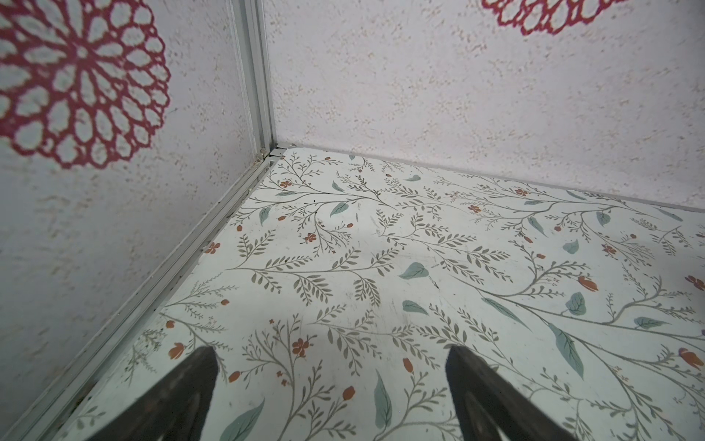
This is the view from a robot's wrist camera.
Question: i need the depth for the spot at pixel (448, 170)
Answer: Approx. 39.4 centimetres

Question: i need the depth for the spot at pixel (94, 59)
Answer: Approx. 20.8 centimetres

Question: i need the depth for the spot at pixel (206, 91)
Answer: Approx. 33.4 centimetres

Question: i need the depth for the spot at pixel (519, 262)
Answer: Approx. 26.6 centimetres

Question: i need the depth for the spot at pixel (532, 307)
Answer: Approx. 22.8 centimetres

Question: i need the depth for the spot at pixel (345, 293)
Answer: Approx. 23.4 centimetres

